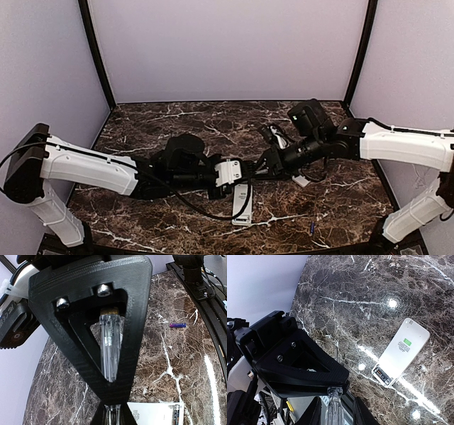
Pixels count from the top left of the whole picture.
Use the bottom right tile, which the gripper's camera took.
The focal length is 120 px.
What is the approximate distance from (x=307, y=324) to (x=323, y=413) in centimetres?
34.7

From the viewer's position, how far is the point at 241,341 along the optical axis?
0.289 ft

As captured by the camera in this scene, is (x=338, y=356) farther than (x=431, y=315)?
Yes

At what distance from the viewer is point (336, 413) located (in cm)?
8.0

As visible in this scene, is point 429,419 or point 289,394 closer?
point 289,394

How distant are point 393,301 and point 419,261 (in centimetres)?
10.8

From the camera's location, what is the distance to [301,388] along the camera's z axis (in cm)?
11.0

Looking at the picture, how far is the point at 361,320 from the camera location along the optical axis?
283 millimetres

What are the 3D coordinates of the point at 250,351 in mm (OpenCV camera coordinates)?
(-84, 11, 98)

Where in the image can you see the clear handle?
(333, 405)

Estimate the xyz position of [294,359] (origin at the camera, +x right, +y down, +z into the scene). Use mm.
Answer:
(-45, 20, 120)

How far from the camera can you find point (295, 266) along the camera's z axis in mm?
530

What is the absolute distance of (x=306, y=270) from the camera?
51.2 centimetres

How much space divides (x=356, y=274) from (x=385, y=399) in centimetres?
31.5

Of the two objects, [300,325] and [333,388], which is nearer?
[333,388]

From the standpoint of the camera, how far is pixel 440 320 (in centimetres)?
15.4

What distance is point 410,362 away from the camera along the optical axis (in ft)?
0.612

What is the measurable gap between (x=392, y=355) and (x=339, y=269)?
30.5 cm
